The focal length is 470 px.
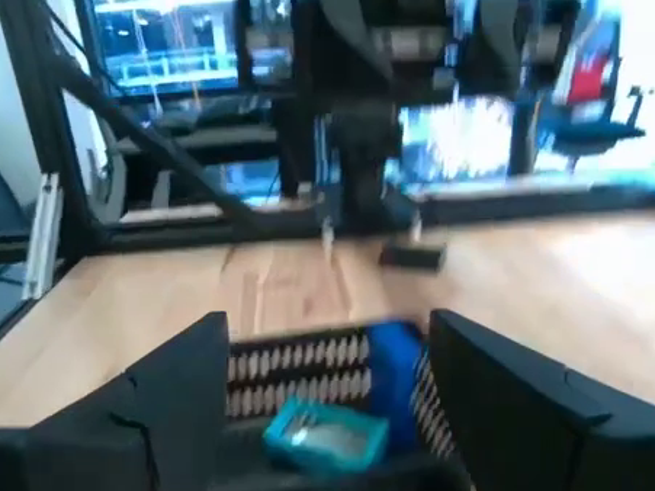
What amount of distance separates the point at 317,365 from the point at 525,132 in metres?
2.363

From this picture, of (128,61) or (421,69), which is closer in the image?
(421,69)

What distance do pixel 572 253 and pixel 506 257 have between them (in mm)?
66

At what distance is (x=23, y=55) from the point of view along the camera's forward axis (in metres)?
0.467

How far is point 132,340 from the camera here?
0.381 meters

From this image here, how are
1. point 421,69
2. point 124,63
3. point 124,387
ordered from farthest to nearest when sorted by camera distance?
point 124,63
point 421,69
point 124,387

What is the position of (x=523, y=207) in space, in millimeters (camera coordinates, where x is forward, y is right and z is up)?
(592, 238, 47)

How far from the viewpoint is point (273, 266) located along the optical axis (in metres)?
0.505

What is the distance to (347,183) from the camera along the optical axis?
569 mm

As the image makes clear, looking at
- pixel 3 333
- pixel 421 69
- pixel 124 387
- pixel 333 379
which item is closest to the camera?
pixel 124 387

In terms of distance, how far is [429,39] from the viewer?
246 millimetres

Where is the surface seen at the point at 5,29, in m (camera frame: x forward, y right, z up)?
(0.457, -0.332, 0.222)

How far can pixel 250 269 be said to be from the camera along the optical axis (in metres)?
0.500

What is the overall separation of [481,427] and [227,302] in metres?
0.371

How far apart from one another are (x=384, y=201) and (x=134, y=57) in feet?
10.369

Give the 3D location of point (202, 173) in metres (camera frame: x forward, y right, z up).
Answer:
(0.544, -0.147, 0.085)

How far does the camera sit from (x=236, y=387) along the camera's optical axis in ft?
0.923

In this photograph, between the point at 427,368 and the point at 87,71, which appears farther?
the point at 87,71

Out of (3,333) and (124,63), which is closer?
(3,333)

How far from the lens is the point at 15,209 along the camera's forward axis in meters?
2.815

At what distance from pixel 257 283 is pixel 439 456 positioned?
11.91 inches

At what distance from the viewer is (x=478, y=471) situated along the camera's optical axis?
0.285 ft

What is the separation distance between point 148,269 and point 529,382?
0.498 metres
